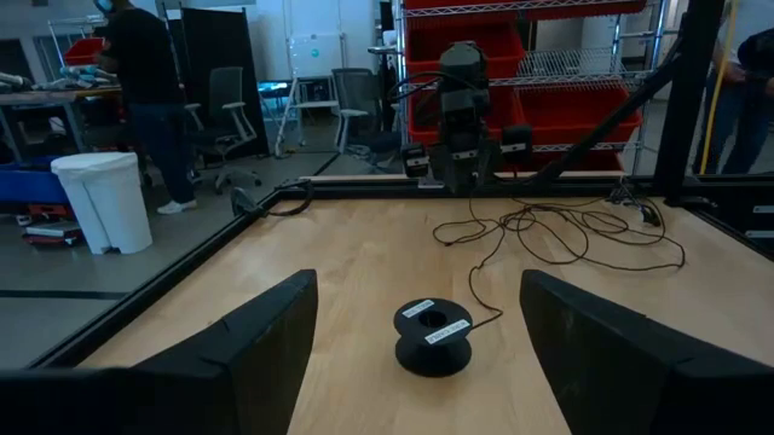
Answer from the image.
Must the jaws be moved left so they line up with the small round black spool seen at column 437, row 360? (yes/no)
No.
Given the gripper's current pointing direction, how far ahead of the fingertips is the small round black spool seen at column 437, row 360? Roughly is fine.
0.18 meters.
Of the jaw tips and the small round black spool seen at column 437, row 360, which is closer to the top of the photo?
The jaw tips.
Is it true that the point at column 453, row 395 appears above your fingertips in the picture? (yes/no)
No.
